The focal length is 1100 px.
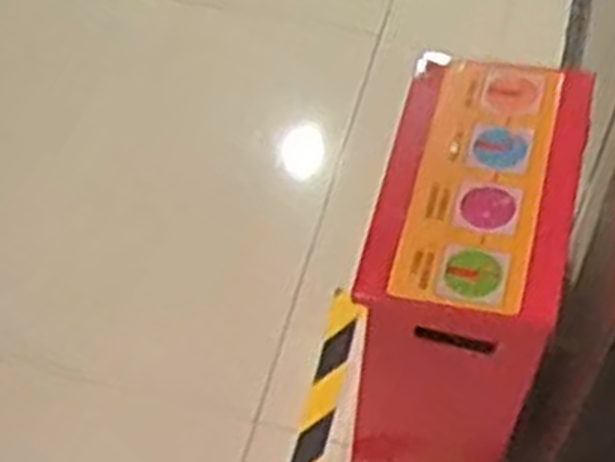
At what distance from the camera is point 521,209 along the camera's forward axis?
104.8cm

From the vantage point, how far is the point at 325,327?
1513 millimetres

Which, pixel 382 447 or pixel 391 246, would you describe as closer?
pixel 391 246

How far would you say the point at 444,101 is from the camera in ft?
3.700

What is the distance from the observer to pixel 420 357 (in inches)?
53.19

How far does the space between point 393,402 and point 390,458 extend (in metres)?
0.075

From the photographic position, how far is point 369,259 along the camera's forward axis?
1.039 meters

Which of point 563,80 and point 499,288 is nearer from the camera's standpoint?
point 499,288

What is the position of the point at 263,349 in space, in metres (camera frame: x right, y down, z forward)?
(-0.060, 0.162, 1.494)

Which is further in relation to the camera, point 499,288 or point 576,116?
point 576,116

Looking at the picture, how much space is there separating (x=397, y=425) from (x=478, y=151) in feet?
1.367

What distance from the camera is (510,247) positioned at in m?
1.026

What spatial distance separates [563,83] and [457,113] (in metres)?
0.109

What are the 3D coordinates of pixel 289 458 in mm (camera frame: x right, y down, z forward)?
(-23, 296, 1421)

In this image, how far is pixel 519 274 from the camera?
1.010 meters

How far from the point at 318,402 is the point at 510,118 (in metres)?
0.509

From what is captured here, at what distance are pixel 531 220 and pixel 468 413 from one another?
41.1cm

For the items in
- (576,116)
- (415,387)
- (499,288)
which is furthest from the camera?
(415,387)

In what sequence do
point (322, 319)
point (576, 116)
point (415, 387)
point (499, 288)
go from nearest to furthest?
point (499, 288)
point (576, 116)
point (415, 387)
point (322, 319)

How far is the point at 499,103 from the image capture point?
1151 millimetres

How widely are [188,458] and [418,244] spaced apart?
555 mm

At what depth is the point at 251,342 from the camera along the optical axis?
1.510 meters

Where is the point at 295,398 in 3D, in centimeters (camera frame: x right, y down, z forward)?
(-1.6, 22.4, 146.5)
